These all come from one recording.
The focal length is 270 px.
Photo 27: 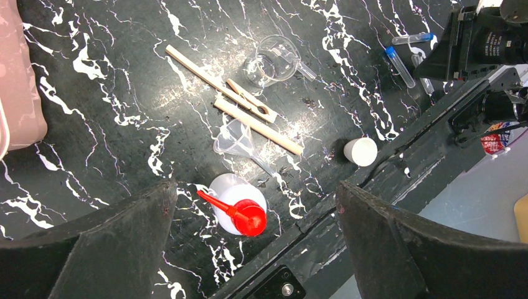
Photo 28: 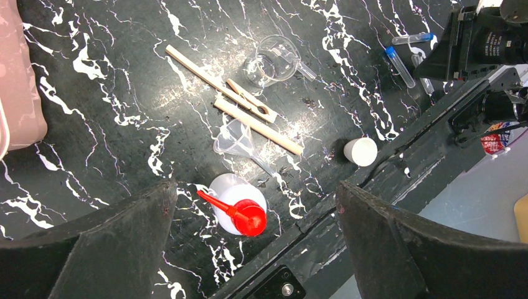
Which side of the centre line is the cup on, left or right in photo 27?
Right.
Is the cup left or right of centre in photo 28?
Right.
